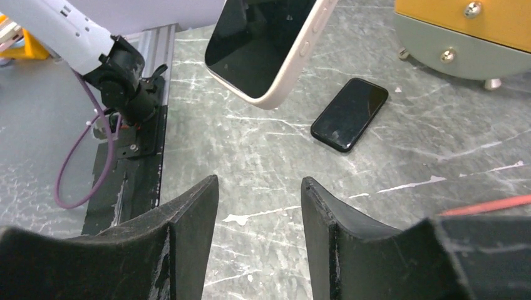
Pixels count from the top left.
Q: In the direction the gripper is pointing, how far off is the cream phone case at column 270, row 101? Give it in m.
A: 0.024 meters.
